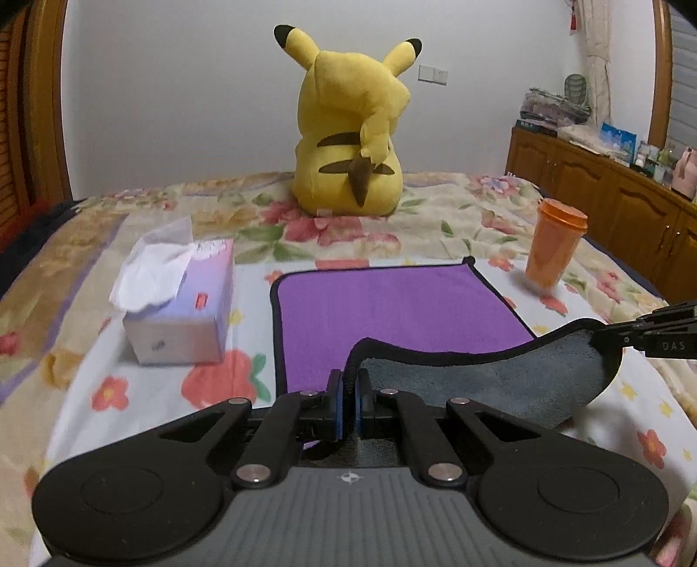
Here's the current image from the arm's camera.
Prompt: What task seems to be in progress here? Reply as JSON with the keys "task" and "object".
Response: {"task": "folding or unfolding a cloth", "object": "purple and grey cloth with black edging"}

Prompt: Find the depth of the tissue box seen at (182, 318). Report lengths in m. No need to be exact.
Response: 0.25 meters

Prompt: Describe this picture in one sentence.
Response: Black grippers handle a purple and grey cloth with black edging on a floral-covered surface, with a tissue box, an orange cup and a yellow plush toy nearby and a wooden cabinet in the background.

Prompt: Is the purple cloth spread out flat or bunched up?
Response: Most of it is spread out flat.

